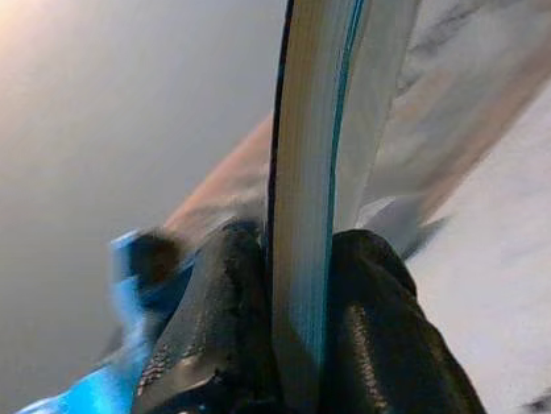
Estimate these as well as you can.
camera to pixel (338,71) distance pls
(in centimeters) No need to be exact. 7
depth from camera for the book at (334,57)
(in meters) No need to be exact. 0.06
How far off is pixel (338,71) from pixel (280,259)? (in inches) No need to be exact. 1
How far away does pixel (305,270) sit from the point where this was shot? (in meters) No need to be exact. 0.07
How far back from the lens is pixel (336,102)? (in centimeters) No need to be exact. 7
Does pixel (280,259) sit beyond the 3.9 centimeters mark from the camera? yes
